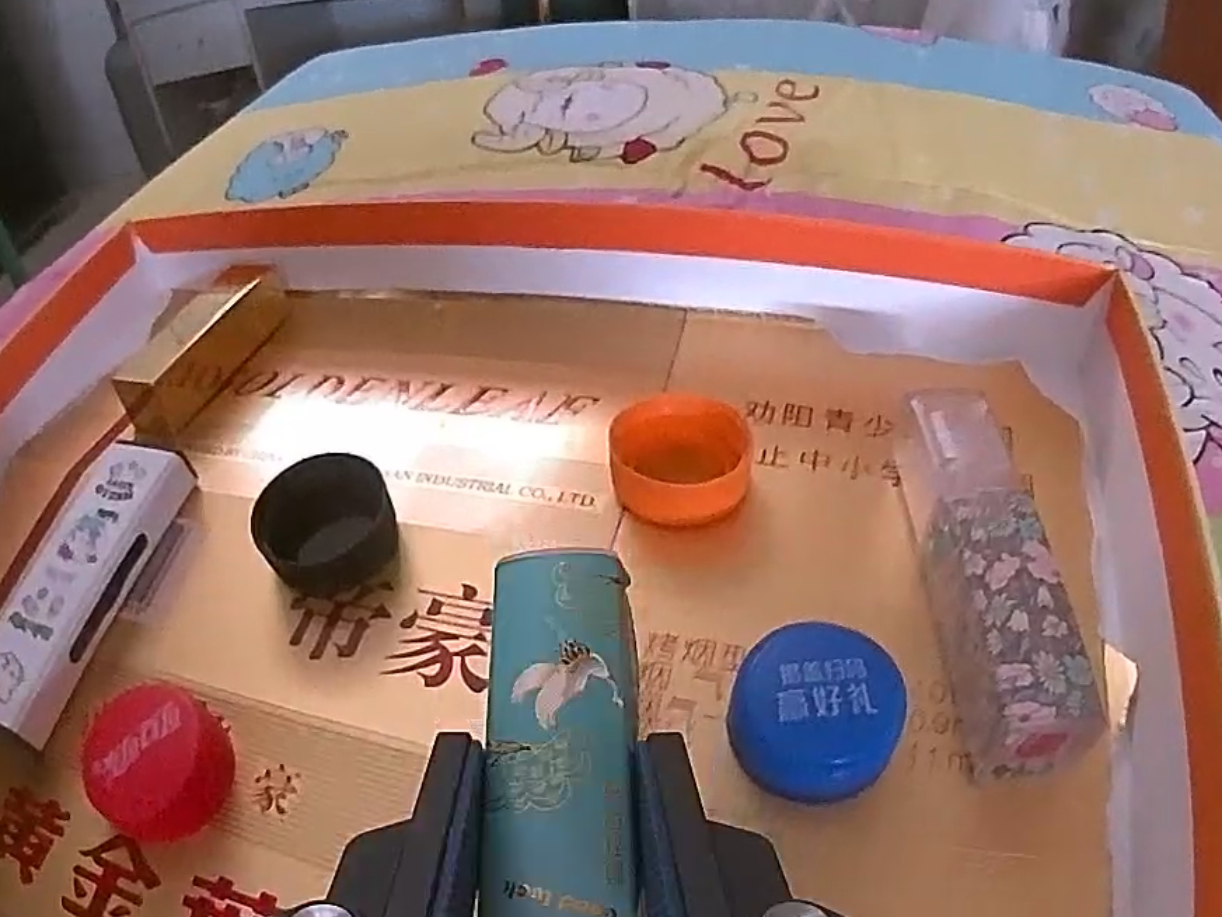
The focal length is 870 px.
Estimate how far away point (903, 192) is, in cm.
26.9
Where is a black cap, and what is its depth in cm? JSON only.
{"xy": [327, 523], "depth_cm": 18.2}
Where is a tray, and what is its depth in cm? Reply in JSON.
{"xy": [1165, 474], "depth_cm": 14.0}
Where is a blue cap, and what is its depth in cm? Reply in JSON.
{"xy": [817, 708], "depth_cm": 13.0}
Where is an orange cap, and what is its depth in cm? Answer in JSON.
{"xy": [677, 460], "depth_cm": 18.4}
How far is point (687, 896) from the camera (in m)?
0.084
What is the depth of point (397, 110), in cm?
37.1
